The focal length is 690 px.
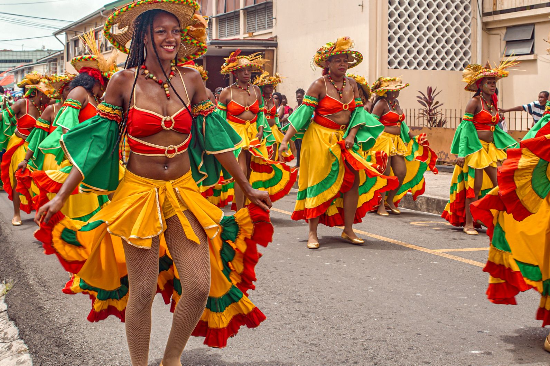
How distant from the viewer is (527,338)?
4.66m

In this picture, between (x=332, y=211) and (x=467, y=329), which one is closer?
(x=467, y=329)

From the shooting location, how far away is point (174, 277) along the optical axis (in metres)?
4.22

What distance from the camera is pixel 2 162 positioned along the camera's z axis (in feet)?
34.2

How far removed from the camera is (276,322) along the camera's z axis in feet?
16.9

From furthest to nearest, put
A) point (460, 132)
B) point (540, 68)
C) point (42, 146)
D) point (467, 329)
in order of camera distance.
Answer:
point (540, 68)
point (460, 132)
point (42, 146)
point (467, 329)

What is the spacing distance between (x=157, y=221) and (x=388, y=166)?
770 cm

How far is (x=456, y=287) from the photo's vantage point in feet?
20.0

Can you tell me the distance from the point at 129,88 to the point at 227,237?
1.01 meters

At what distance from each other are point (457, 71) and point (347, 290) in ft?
51.3

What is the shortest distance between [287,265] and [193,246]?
3.47m

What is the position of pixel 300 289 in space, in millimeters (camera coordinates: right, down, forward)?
(221, 931, 6096)

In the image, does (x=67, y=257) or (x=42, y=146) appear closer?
(x=67, y=257)

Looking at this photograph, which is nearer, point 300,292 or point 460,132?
point 300,292

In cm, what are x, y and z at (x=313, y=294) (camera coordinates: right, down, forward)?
(32, 95, 590)

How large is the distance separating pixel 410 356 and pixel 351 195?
3.90 metres

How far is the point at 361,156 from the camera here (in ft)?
26.7

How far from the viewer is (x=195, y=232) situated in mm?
3742

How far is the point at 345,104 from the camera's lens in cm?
797

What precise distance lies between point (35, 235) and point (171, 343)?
0.95 meters

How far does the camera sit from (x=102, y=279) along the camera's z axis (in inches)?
158

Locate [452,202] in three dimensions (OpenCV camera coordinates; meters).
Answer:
(2.34, 0.26, 9.13)

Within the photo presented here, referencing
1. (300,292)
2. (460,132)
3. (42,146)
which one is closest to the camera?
(300,292)
